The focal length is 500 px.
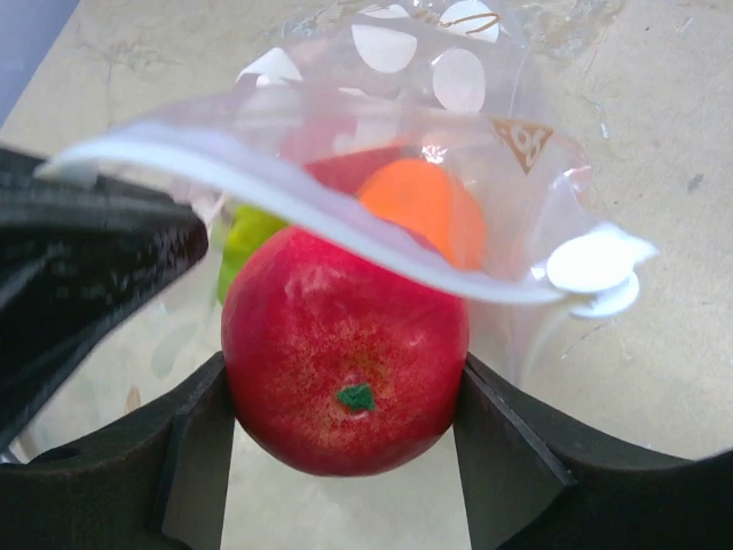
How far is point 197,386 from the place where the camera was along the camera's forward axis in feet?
0.380

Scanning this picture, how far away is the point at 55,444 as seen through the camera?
0.336 m

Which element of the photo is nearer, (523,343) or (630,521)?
(630,521)

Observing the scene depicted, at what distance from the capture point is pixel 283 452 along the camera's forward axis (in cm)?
12.0

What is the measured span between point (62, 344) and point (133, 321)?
27.4 centimetres

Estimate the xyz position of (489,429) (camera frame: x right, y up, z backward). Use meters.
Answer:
(0.027, -0.034, -0.109)

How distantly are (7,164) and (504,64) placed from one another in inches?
11.43

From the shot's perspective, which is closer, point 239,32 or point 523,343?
point 523,343

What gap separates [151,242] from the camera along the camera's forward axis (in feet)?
0.296

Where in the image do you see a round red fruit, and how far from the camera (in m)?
(345,366), 0.115 m

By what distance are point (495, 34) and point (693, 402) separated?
233 millimetres

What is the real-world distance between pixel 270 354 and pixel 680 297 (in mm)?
228

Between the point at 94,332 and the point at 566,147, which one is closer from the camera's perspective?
the point at 94,332

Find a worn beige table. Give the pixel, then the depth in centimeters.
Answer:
(717,138), 26.4 centimeters

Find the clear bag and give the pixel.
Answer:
(431,79)

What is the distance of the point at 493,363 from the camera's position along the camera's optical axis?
0.271m

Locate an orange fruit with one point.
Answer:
[424, 206]

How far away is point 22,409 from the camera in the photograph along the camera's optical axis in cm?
8.0

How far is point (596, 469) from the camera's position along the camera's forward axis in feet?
0.211

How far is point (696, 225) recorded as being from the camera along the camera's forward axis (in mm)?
258

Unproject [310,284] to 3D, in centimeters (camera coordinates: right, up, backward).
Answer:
(-1.3, -0.2, -11.6)
